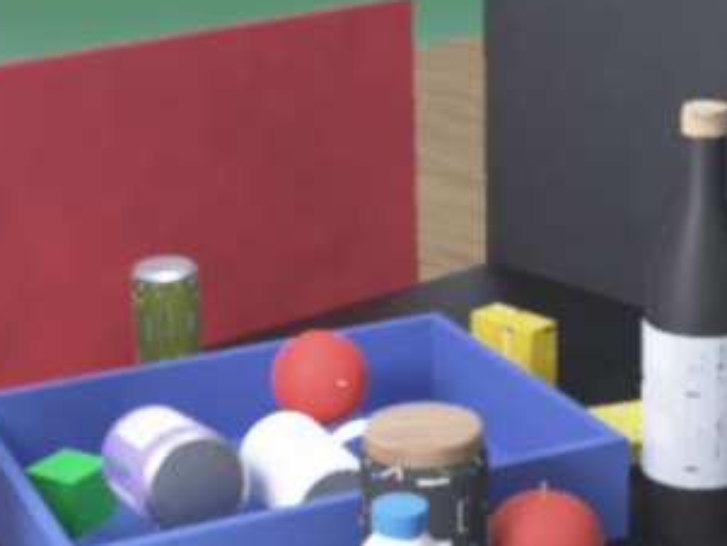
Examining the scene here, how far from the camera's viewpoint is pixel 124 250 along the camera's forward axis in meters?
1.77

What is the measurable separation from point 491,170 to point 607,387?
385mm

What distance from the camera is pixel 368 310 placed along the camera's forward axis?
1.76m

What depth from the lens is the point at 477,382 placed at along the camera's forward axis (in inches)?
57.09

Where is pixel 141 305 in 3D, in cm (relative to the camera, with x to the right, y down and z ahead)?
(-17.7, 2.6, 146.6)

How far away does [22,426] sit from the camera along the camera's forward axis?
1389 millimetres

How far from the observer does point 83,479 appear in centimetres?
130.0

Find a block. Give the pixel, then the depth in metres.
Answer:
(73, 491), 1.293 metres

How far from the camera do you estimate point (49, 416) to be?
4.580 ft

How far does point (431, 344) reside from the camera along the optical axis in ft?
4.98

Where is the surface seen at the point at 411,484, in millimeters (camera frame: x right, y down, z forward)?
(29, 128, 1106)

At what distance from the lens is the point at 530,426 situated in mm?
1376
